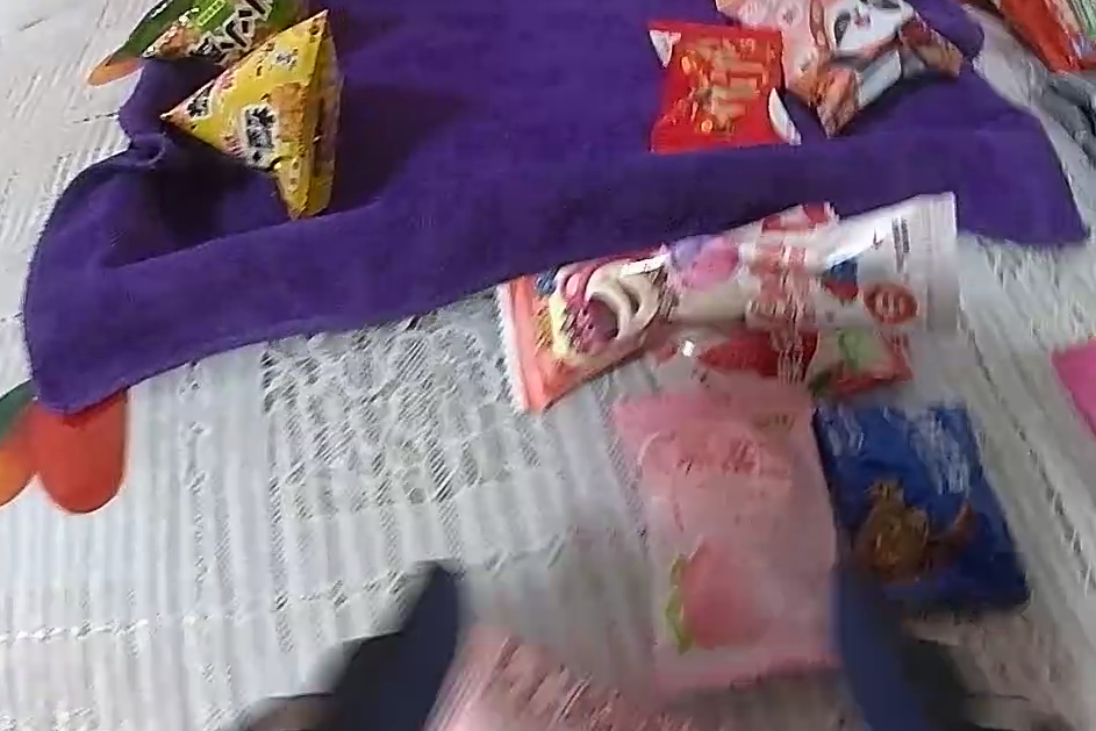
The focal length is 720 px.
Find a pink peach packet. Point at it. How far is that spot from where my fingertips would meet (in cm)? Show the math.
Where the fingertips would meet: at (646, 579), depth ≈ 13.1 cm
Pink peach packet: at (735, 528), depth ≈ 16.3 cm
Forward = object depth - fingertip depth = 16.3 - 13.1 = 3.2 cm
Right of the fingertips ≈ 2.0 cm
Down from the fingertips ≈ -0.3 cm
Distance = sqrt(forward^2 + right^2 + down^2) = sqrt(3.2^2 + 2.0^2 + (-0.3)^2) = 3.8 cm
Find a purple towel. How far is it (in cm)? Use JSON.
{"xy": [485, 143], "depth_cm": 23.9}
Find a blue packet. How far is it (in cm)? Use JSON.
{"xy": [916, 503], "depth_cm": 17.5}
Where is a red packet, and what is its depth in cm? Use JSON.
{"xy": [716, 84], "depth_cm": 24.8}
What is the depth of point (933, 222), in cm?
15.9
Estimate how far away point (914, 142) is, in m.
0.22
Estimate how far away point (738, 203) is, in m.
0.21
